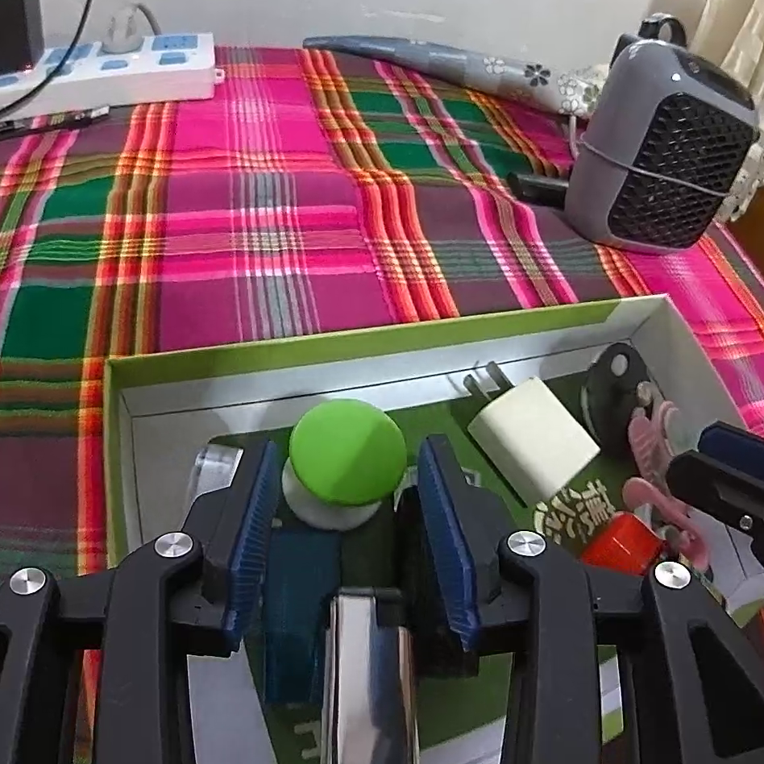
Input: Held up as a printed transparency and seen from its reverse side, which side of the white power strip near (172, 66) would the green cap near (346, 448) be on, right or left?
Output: Left.
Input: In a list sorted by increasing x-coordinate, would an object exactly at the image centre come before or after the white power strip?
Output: After.
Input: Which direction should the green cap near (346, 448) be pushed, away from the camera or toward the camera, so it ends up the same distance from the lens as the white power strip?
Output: Away from the camera.
